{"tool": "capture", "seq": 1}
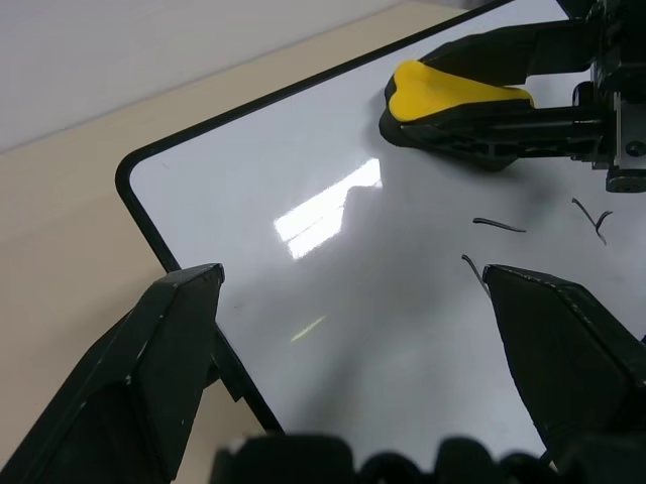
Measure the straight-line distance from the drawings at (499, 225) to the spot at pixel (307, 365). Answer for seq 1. 0.112 meters
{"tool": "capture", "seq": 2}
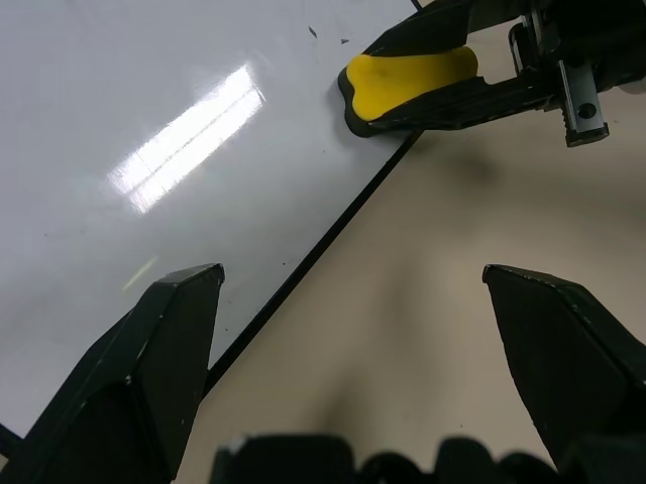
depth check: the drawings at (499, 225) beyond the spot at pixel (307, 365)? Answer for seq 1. yes
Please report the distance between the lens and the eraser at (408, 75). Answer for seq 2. 0.179 meters
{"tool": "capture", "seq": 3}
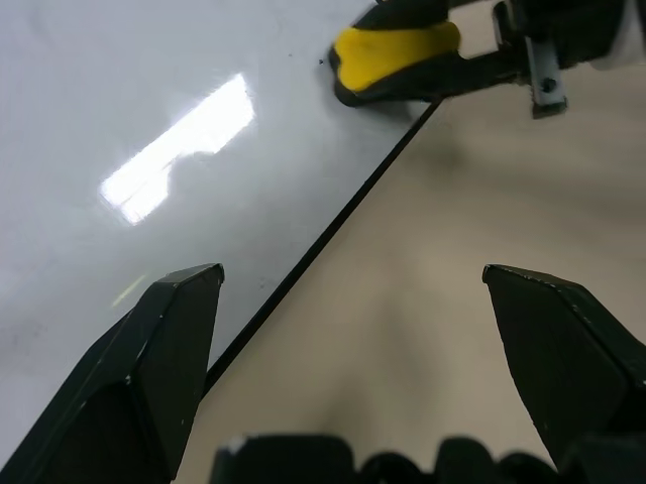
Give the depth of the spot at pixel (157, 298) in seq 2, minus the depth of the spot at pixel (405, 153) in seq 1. -0.112 meters
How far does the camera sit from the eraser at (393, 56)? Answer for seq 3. 0.189 meters
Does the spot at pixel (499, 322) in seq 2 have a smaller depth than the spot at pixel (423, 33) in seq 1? yes
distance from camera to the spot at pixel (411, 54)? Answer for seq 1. 0.198 meters
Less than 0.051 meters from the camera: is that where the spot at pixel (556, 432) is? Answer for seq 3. no
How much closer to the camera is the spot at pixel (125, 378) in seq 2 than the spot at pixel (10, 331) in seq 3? 0.066 meters
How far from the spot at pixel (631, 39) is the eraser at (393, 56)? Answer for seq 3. 0.093 meters
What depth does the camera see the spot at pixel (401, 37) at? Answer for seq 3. 0.191 meters
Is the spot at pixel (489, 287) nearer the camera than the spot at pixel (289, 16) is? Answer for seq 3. yes
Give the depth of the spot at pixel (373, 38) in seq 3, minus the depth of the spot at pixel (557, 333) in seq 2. 0.115 meters
